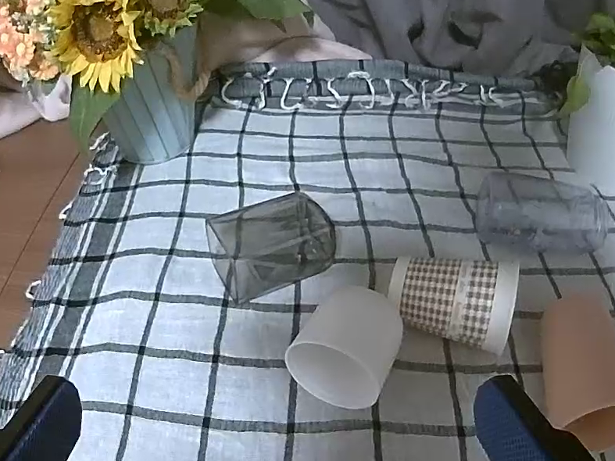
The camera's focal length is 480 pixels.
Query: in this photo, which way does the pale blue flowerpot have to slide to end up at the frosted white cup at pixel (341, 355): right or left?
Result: right
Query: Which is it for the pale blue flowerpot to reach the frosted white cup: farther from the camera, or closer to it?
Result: closer
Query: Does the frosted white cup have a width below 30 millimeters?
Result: no
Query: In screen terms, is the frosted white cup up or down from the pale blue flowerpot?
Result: down
